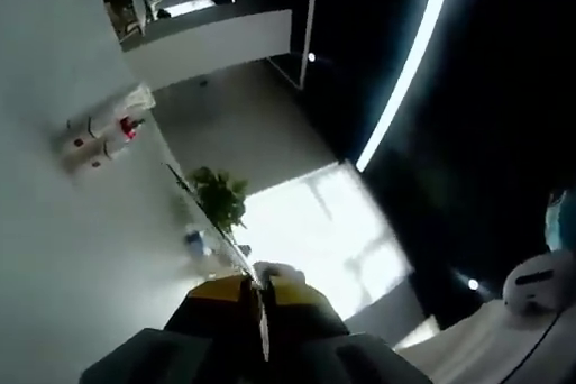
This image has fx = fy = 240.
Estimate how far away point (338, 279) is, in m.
2.270
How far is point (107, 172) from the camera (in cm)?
46.9
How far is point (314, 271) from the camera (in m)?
2.309
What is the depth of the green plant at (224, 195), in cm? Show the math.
Real size ≈ 34.1 cm
Edge pixels: (203, 166), (241, 219)
Apparent size = √((241 - 203)² + (219 - 166)²) = 65 px
Distance from the camera = focal length · real size / apparent size = 240 · 34.1 / 65 = 125.9 cm
